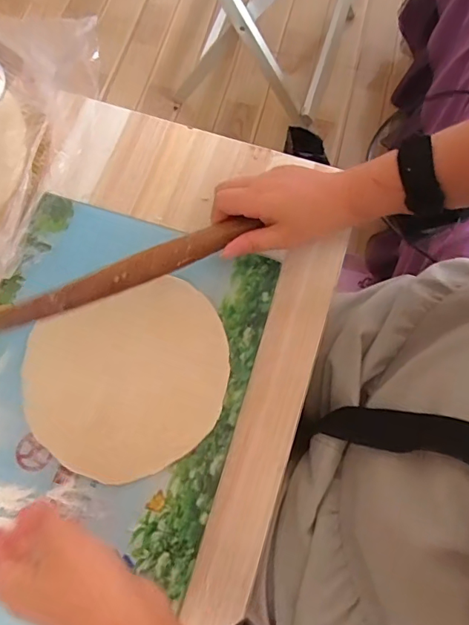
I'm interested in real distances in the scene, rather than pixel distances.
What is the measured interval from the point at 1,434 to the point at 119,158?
0.278m

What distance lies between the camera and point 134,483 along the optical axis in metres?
0.409

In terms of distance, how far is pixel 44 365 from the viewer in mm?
424

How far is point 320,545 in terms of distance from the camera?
0.390 metres

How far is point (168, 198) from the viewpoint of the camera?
1.534 feet

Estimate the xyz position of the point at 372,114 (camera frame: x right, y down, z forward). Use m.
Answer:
(0.362, -0.523, 1.182)

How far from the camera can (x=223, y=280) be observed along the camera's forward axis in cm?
44.4

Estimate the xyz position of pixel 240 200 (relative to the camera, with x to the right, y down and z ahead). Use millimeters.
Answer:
(5, -96, 391)

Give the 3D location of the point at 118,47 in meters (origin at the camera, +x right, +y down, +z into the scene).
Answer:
(-0.320, -0.731, 1.229)

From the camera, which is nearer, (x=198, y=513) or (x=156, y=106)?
(x=198, y=513)

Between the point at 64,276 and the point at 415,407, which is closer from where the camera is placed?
the point at 415,407

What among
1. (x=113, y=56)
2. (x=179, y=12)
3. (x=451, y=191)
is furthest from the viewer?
(x=113, y=56)

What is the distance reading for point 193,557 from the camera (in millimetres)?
398

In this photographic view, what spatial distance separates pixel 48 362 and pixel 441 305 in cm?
35.0

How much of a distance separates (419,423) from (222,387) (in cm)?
16.6

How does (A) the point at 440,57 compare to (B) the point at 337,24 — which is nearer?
(A) the point at 440,57

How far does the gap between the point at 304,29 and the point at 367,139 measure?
12.97 inches

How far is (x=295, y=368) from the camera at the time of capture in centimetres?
43.8

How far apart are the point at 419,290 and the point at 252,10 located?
2.160 ft

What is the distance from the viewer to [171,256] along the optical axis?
0.392 m

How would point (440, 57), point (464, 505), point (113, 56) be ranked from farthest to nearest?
point (113, 56), point (440, 57), point (464, 505)

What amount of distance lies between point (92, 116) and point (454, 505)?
46.6 centimetres

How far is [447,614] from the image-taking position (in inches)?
11.31
